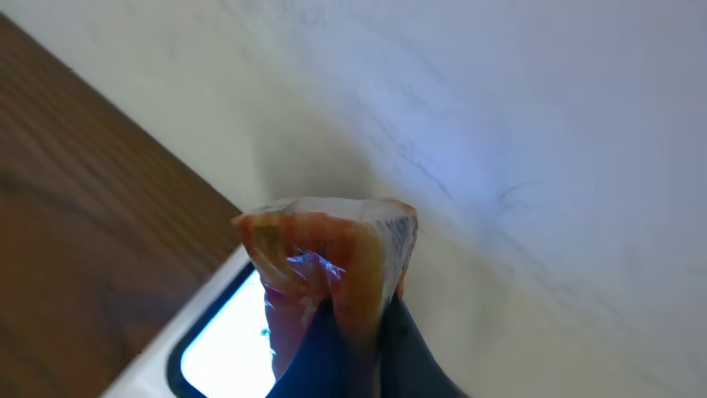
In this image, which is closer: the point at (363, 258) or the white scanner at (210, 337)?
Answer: The point at (363, 258) is the nearer one.
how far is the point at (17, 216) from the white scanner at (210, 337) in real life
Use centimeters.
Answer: It comes to 13.9 centimeters.
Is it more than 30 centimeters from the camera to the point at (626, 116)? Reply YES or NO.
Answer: NO
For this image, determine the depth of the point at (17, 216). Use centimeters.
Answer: That's 19.9 centimeters.
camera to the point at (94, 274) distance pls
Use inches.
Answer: Maybe 8.1 inches.
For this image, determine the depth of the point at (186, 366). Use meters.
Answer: It's about 0.152 meters away.
